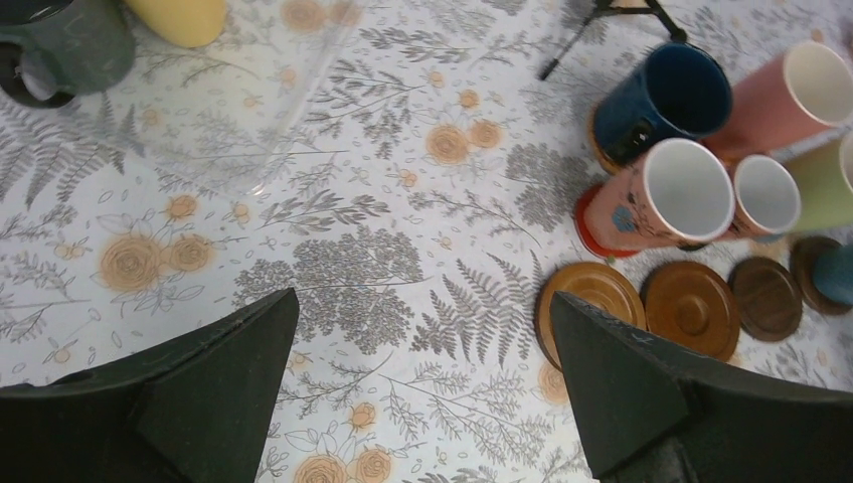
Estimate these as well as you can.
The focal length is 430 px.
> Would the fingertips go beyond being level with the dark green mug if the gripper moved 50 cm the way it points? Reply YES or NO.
YES
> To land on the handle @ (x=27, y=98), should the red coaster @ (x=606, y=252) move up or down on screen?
up
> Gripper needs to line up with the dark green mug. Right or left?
left
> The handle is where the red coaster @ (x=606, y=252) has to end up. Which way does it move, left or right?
left
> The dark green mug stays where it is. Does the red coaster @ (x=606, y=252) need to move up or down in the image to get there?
up
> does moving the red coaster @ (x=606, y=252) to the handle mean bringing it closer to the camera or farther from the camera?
closer
